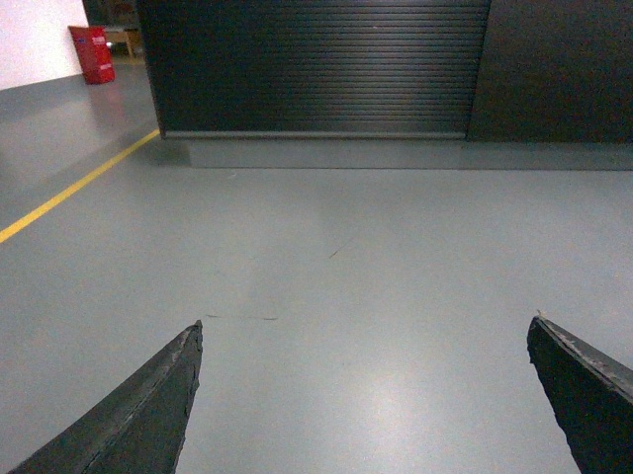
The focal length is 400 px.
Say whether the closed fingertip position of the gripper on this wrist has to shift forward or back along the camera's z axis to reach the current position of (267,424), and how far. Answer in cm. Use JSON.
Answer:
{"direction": "forward", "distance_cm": 62.2}

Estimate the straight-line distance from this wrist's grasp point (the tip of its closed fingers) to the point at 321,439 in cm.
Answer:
68.0

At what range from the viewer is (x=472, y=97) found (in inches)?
63.67

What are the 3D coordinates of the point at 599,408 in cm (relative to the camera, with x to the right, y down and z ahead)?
(5.2, 3.1, 7.4)

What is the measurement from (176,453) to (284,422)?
0.70 metres

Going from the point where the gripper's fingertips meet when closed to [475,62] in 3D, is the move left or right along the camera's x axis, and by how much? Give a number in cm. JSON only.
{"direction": "right", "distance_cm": 58.8}

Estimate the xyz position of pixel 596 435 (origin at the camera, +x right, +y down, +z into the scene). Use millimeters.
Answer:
(53, 37, 76)

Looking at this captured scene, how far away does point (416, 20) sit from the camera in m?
1.49

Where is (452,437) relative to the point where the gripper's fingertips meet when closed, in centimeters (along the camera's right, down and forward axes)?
(21.8, 31.8, 59.3)

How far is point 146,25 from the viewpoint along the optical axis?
5.089ft

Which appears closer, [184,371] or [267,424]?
[184,371]

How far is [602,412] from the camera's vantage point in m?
0.07

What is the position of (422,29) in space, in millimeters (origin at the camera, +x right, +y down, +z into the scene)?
(379, -827, 1504)

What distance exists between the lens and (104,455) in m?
0.06

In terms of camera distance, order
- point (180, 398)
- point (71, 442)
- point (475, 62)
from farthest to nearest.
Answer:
1. point (475, 62)
2. point (180, 398)
3. point (71, 442)

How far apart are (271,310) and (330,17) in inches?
45.73

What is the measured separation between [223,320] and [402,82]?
121.0 cm

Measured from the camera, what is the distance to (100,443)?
0.210 ft

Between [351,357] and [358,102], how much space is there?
1174 millimetres

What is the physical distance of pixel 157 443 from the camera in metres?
0.08

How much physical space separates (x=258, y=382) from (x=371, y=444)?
0.828 ft

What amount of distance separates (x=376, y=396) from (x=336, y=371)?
98mm

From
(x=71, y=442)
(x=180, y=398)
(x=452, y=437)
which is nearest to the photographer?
(x=71, y=442)

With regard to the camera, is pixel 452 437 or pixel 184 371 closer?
pixel 184 371

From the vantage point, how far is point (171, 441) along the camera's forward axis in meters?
0.08

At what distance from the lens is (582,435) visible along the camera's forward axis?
0.261 ft

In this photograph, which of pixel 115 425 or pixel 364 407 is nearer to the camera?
pixel 115 425
